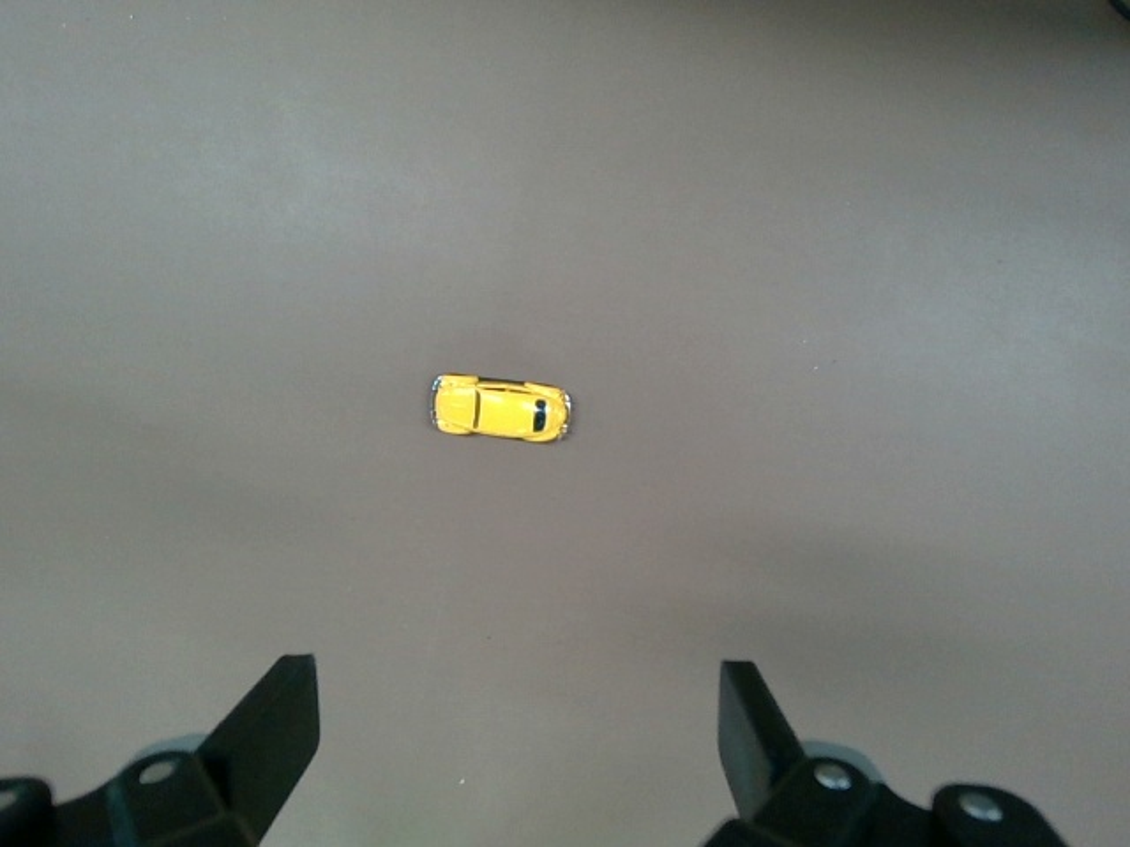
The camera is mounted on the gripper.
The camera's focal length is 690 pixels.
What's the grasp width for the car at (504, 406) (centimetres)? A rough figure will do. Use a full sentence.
To fit around the car at (504, 406), the fingers should spread 4 centimetres.
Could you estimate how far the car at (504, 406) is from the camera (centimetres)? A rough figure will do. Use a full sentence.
The car at (504, 406) appears at a camera distance of 53 centimetres.
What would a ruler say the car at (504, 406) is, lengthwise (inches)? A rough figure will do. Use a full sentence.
From one end to the other, the car at (504, 406) is roughly 4 inches.
